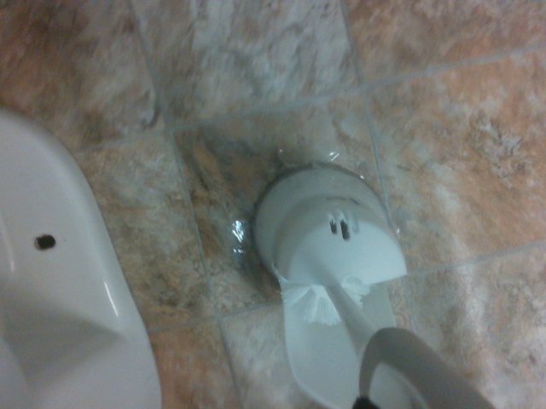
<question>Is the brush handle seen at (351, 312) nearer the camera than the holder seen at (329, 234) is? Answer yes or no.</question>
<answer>Yes.</answer>
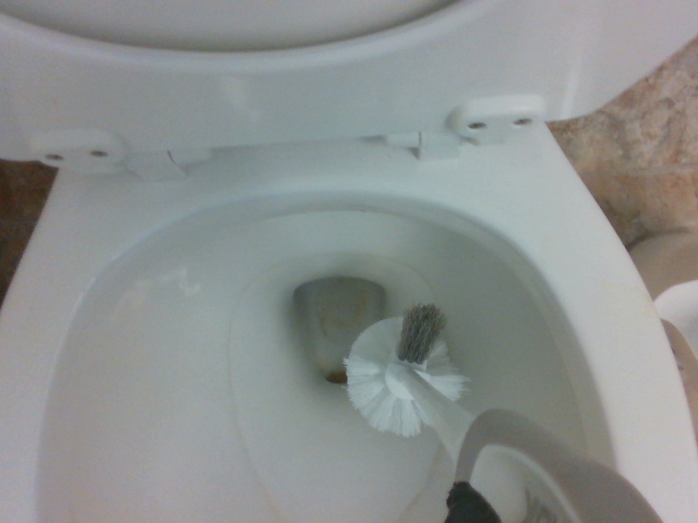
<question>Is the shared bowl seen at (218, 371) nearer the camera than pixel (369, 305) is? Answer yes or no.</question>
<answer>Yes.</answer>
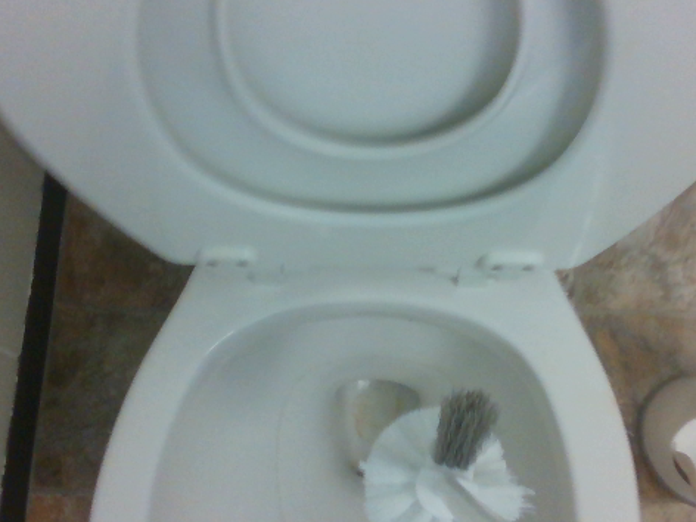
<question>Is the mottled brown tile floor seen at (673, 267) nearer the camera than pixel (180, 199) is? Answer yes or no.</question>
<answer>No.</answer>
